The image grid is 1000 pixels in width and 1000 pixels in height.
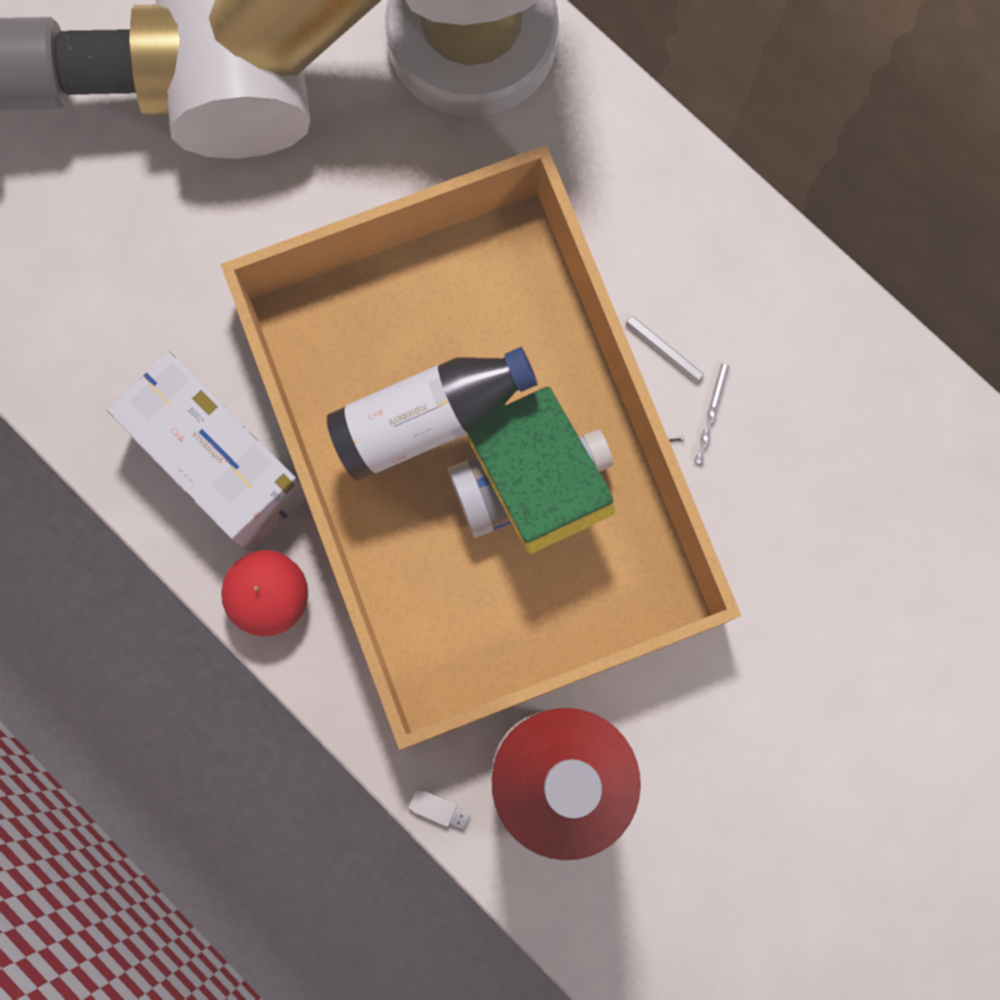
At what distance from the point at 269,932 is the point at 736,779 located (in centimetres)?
83.0

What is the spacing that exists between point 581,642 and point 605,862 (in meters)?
0.16

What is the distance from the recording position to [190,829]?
66.41 inches

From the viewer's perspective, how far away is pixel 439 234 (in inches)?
43.74

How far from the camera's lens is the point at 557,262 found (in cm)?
110.7

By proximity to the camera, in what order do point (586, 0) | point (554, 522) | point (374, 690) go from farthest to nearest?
point (586, 0) > point (374, 690) > point (554, 522)

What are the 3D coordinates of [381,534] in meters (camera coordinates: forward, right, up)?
(1.071, -0.091, -0.027)

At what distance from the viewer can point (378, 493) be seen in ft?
3.53

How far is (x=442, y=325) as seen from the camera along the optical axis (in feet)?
3.60

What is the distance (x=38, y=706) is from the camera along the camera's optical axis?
1.71 m

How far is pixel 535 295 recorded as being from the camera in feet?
3.62

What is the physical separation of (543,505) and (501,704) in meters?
0.14

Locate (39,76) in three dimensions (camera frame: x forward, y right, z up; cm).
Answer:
(102.9, -34.1, 31.3)

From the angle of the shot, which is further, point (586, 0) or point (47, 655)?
point (47, 655)

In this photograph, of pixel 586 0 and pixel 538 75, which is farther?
pixel 586 0

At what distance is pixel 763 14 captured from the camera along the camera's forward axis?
121.0 centimetres

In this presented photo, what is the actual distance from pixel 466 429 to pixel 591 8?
0.67 meters
